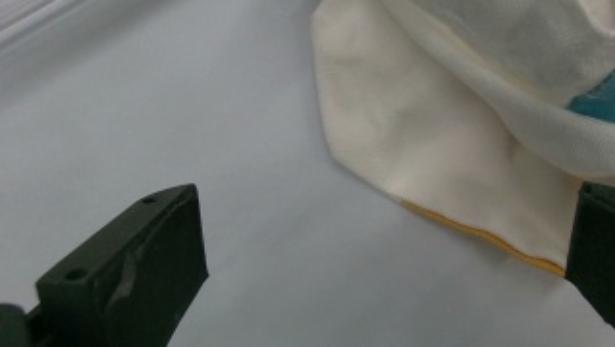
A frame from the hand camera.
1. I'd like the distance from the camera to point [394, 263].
16.1 centimetres
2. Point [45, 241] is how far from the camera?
16.1 centimetres
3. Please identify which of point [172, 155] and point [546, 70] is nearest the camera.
point [546, 70]
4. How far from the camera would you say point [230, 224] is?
16.2 centimetres
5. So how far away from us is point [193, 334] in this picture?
15.9 centimetres
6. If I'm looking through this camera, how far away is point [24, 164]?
16.3 centimetres
